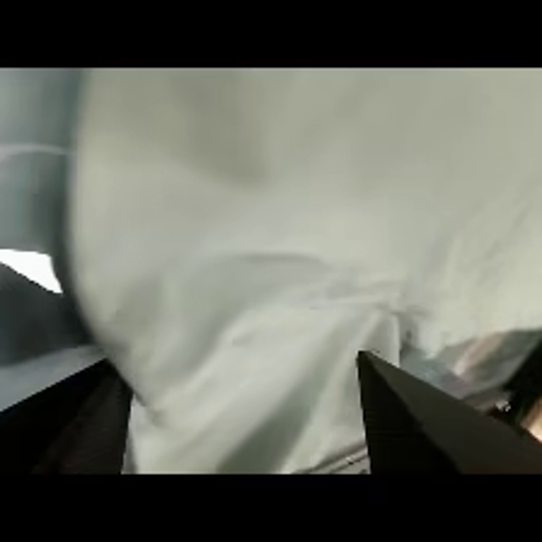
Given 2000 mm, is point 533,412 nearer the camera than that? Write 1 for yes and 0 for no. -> 1
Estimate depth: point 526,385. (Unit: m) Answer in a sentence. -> The depth of point 526,385 is 0.733 m.
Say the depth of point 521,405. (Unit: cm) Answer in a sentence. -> Point 521,405 has a depth from the camera of 77.2 cm.
